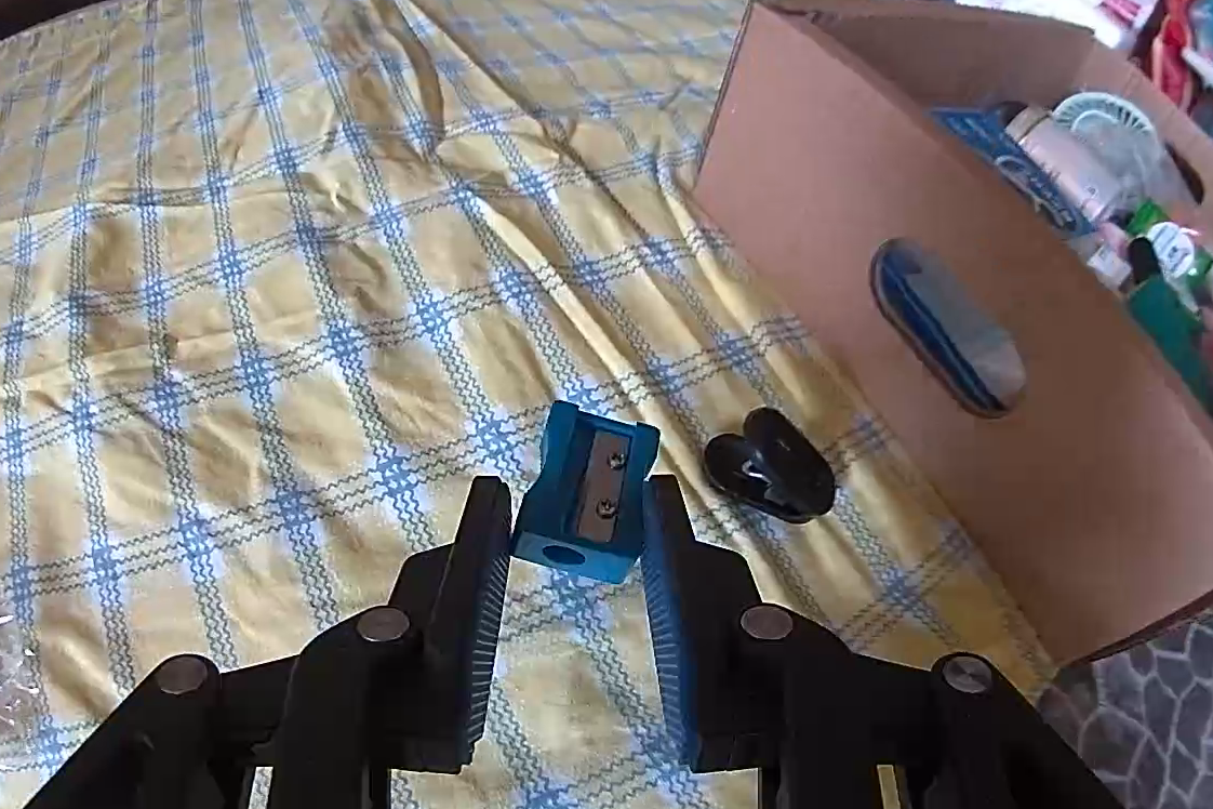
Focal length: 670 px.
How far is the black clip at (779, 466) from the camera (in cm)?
18.5
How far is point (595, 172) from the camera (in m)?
0.27
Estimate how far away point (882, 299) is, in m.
0.19
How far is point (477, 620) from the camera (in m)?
0.08
